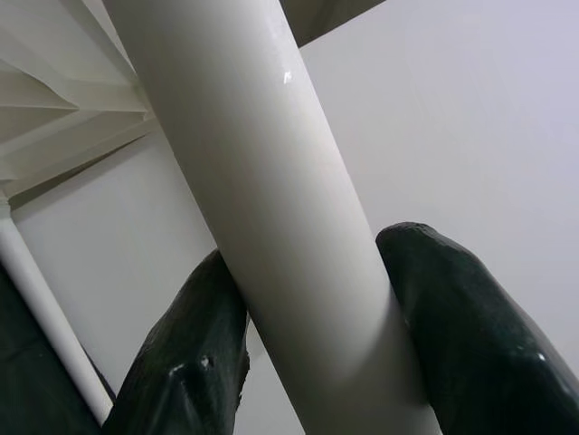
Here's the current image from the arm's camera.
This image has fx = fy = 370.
What's the depth of pixel (192, 314) in this frame?
1. 0.6in 2. 1.0in 3. 2.6in 4. 1.6in
Answer: 3. 2.6in
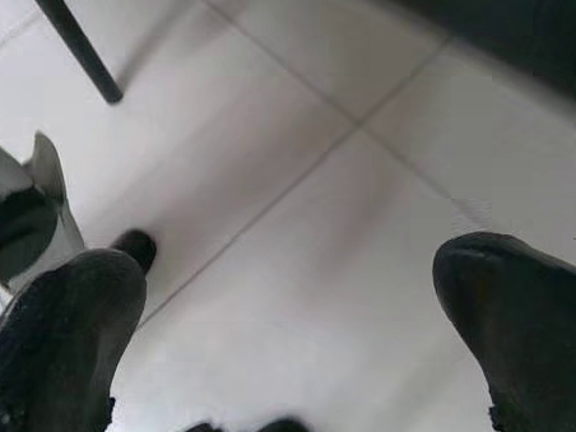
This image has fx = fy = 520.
What's the depth of pixel (165, 89) in this frame?
1. 54.3in 2. 31.8in
Answer: 2. 31.8in
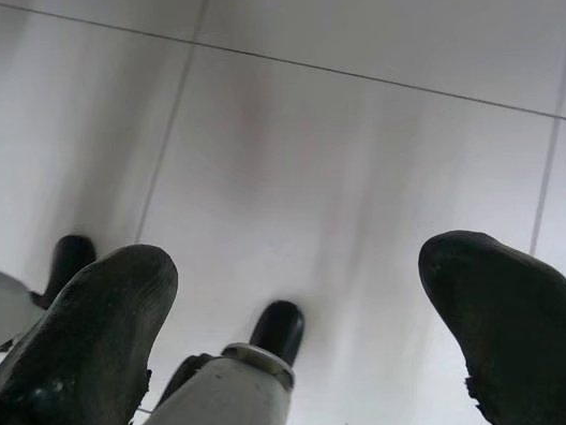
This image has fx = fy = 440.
What's the depth of pixel (213, 240) in this frame?
1. 87.1in 2. 45.7in 3. 24.0in
Answer: 3. 24.0in
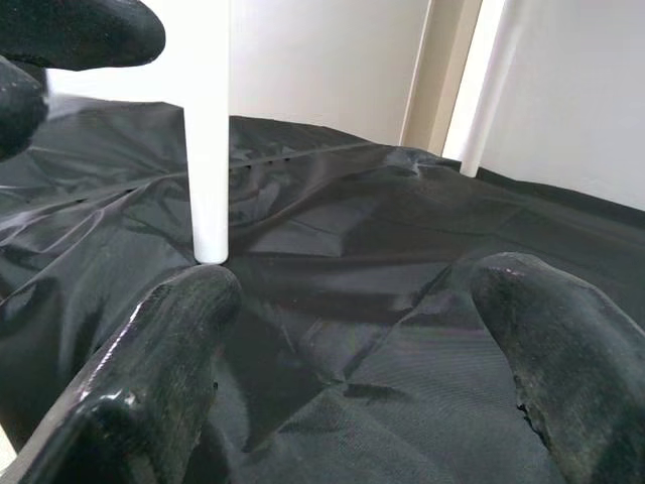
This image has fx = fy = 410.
What's the depth of pixel (505, 272) in this frame?
1. 3.4in 2. 25.0in 3. 6.6in 4. 12.9in
Answer: 1. 3.4in
